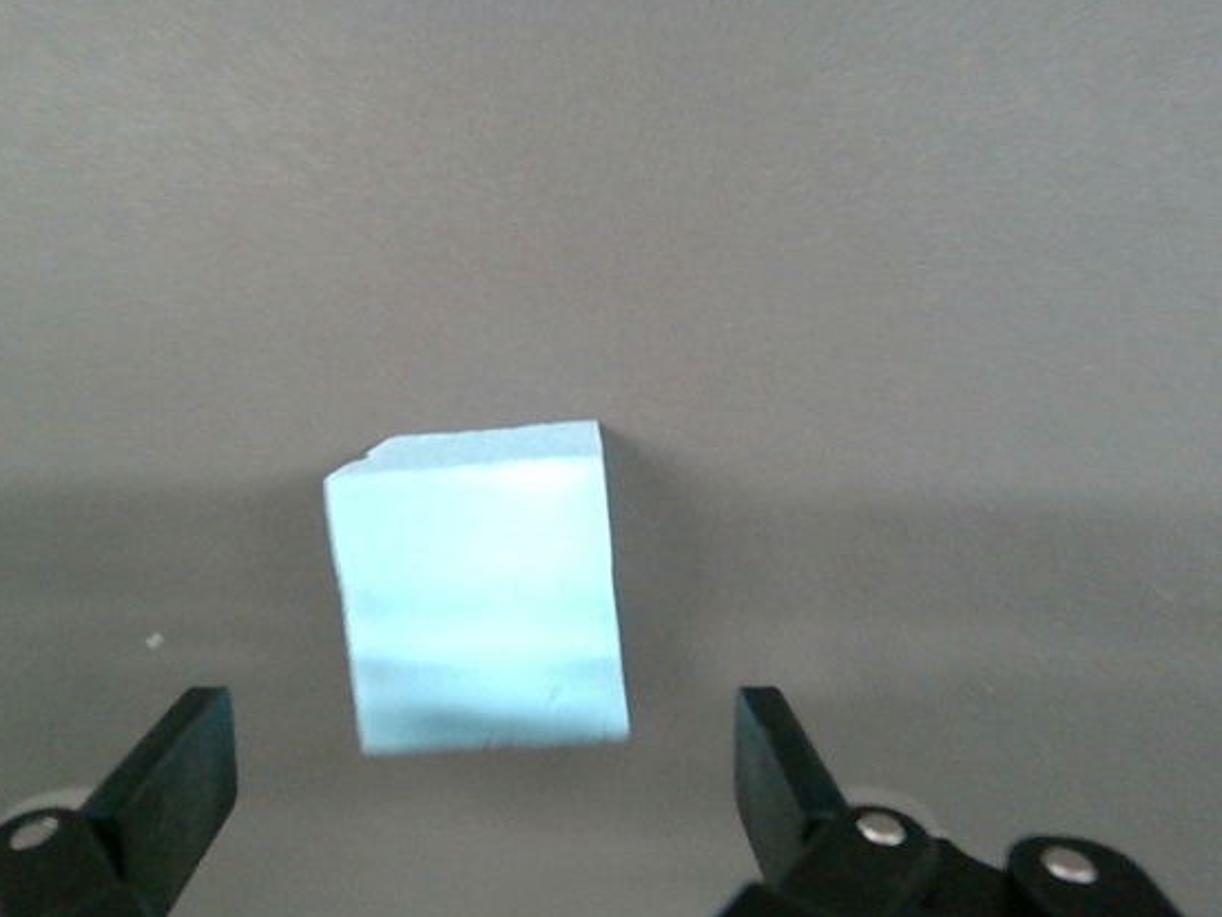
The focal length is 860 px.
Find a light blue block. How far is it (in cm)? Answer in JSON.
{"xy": [470, 539], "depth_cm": 17.2}
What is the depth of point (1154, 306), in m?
0.219
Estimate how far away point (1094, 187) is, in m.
0.216
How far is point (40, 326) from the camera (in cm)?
23.3
